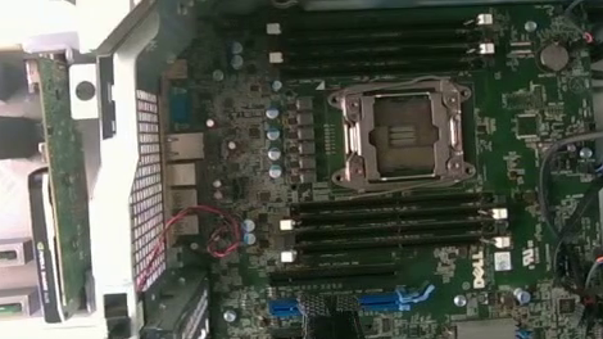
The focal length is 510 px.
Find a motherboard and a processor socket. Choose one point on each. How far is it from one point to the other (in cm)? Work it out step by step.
Motherboard: at (370, 143), depth ≈ 35.8 cm
Processor socket: at (403, 126), depth ≈ 36.0 cm
Difference in the image plane ≈ 2.7 cm
Depth difference = 36.0 - 35.8 = 0.2 cm
Distance = sqrt(difference in the image plane^2 + depth difference^2) = sqrt(2.7^2 + 0.2^2) = 2.7 cm
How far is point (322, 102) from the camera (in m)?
0.362
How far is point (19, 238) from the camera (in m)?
0.362
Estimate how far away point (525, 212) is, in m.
0.364
